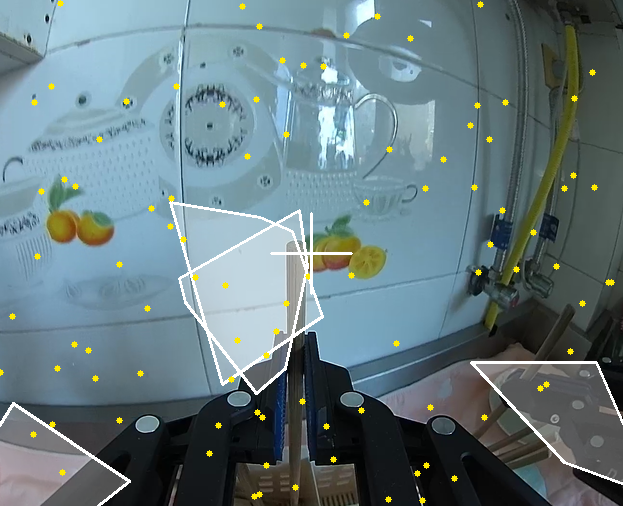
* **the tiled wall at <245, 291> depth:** 26.5 cm
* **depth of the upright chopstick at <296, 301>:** 10.3 cm
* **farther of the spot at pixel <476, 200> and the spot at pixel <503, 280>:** the spot at pixel <503, 280>
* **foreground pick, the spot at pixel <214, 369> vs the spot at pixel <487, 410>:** the spot at pixel <214, 369>
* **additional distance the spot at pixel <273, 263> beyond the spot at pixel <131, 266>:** 5.0 cm
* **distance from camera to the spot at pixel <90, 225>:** 18.9 cm
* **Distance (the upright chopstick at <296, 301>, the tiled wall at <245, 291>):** 17.1 cm
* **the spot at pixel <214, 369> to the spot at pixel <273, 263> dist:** 13.0 cm
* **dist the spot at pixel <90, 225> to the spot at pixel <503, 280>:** 54.8 cm
